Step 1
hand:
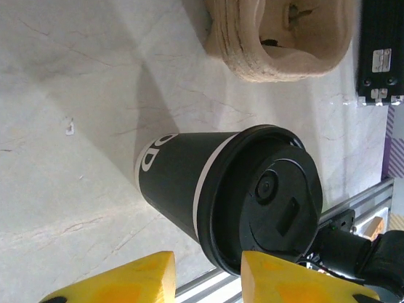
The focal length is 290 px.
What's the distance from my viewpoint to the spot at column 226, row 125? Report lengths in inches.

11.4

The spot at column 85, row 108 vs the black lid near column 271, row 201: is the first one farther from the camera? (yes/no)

Yes.

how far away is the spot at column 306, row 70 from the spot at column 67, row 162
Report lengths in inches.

7.3

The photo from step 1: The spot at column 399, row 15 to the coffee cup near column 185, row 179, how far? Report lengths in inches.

16.6

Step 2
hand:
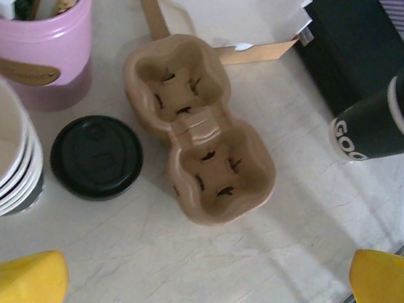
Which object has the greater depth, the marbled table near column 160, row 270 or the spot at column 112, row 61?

spot at column 112, row 61

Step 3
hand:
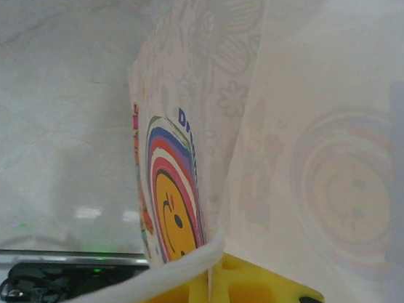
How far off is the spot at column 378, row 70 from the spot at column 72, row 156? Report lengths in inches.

13.0

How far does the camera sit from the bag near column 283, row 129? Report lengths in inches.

10.2

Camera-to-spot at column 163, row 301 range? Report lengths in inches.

2.8

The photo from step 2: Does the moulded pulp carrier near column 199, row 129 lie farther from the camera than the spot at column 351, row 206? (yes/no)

No.

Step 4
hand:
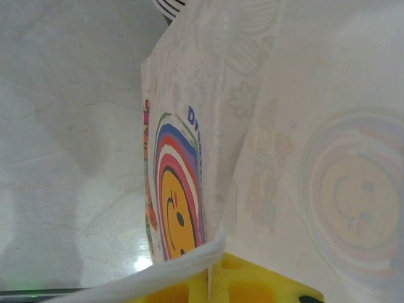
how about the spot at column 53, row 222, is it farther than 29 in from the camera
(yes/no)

No.

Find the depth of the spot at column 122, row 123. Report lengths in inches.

13.3

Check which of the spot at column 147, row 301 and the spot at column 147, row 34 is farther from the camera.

spot at column 147, row 34

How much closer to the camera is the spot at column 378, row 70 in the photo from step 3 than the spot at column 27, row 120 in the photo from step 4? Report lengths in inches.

3.7

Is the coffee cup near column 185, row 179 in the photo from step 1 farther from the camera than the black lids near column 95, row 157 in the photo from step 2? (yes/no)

No.

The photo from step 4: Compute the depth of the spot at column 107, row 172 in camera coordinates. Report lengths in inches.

13.5

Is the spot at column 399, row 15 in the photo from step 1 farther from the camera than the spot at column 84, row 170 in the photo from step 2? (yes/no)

Yes.

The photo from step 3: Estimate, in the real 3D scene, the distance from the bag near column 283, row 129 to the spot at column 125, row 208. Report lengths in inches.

8.7

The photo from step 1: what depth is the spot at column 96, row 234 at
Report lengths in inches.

8.6

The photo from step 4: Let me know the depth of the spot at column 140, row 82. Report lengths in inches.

13.2

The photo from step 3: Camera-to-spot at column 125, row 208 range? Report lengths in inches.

14.4

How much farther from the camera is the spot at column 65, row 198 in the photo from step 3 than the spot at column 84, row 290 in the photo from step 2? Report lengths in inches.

1.8

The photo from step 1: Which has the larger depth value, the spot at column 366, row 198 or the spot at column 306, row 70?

spot at column 366, row 198

